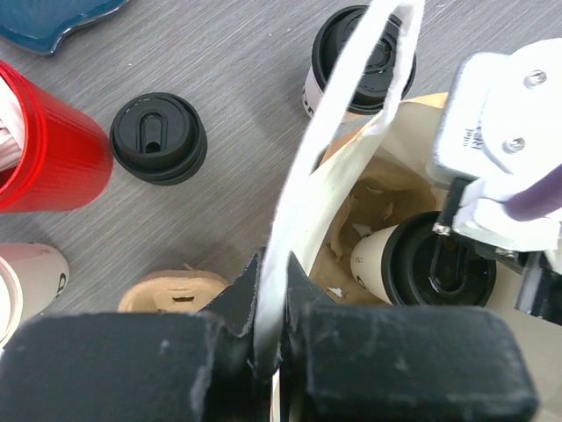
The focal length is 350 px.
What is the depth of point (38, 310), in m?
0.288
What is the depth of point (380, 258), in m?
0.269
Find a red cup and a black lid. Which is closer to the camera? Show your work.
Red cup: at (61, 173), depth ~ 25.7 cm
Black lid: at (159, 136), depth ~ 32.1 cm
Comparison: 25.7 < 32.1
Closer: red cup
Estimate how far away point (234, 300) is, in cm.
8.9
